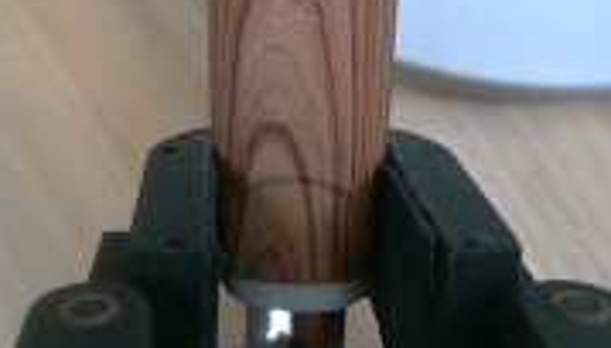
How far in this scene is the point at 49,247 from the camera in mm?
137

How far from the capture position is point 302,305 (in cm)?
9.3

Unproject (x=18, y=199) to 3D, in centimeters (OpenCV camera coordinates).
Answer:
(-5.5, 0.5, 13.7)

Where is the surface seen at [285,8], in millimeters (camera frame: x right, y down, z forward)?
(-3, -19, 87)

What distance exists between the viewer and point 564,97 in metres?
0.144

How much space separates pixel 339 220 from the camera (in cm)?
9.3

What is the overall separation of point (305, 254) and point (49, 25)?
7.8 centimetres

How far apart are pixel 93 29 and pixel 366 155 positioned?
2.85 inches

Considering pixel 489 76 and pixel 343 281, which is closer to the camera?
pixel 343 281

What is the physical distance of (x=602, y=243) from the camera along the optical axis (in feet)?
0.469

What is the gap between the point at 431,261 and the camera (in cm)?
7.8

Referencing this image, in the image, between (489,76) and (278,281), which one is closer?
(278,281)

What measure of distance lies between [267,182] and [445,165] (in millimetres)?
22

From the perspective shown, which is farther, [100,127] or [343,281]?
[100,127]

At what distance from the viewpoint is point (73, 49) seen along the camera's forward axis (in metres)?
0.140

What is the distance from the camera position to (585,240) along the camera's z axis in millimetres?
143

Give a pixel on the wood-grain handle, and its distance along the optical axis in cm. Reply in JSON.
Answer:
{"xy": [308, 18], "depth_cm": 8.8}

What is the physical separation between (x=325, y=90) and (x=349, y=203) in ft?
0.047
